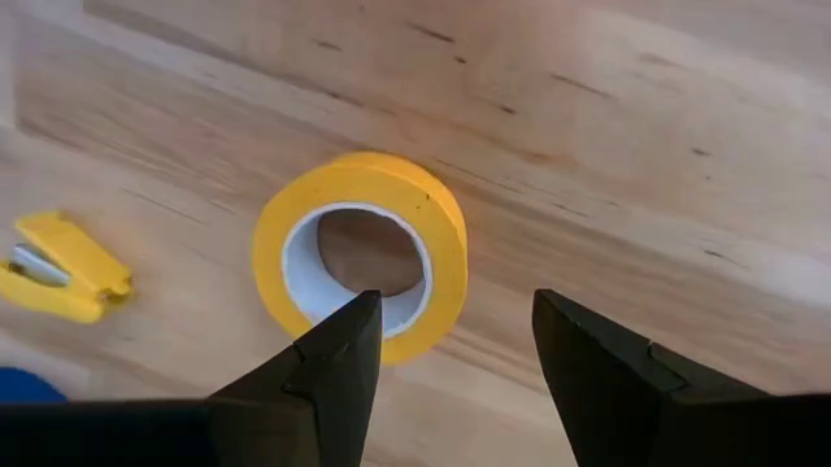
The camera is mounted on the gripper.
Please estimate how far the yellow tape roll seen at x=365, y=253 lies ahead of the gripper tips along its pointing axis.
3.5 centimeters
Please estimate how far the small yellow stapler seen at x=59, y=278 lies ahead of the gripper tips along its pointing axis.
3.0 centimeters
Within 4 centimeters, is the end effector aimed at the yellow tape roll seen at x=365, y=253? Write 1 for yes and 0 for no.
1
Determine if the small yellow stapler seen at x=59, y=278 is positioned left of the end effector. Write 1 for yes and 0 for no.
1
